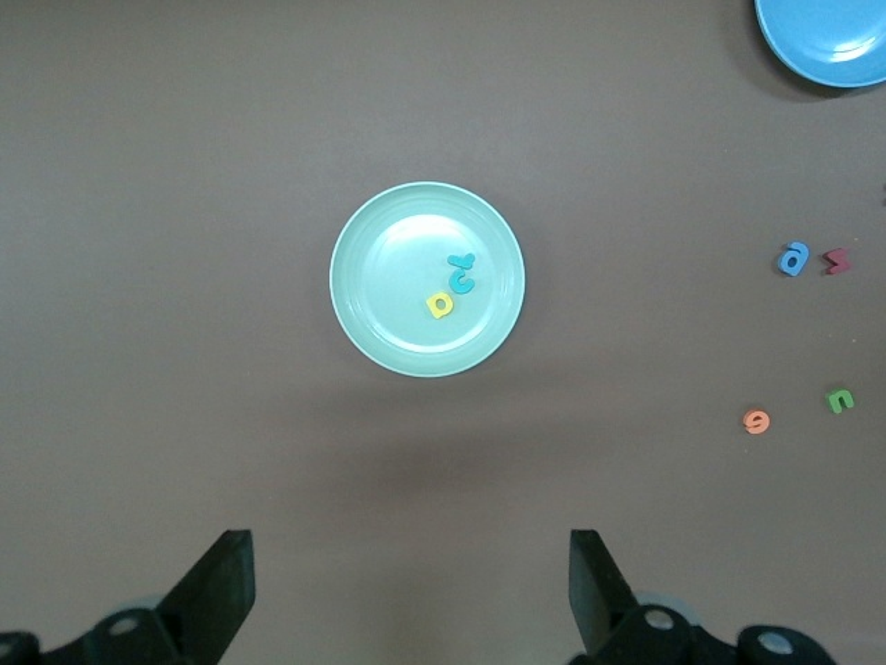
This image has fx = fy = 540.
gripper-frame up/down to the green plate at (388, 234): up 134 millimetres
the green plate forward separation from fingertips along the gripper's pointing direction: 403 millimetres
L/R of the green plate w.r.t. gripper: left
